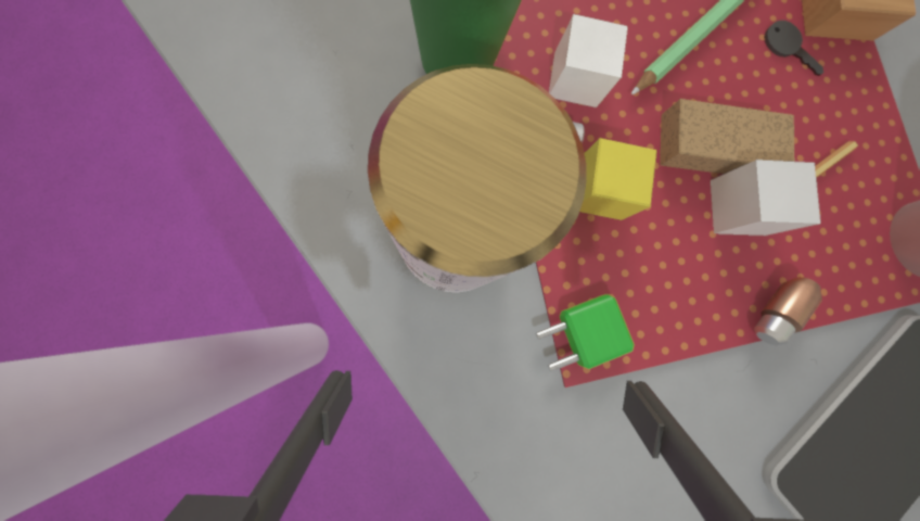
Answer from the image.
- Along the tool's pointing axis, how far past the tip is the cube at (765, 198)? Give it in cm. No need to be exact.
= 8
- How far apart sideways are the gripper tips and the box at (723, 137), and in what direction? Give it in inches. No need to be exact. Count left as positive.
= -6
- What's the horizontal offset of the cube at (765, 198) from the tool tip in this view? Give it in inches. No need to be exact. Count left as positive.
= -6
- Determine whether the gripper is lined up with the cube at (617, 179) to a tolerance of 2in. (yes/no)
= No.
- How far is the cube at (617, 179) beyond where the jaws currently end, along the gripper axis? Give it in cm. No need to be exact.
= 8
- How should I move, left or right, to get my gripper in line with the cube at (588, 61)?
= right
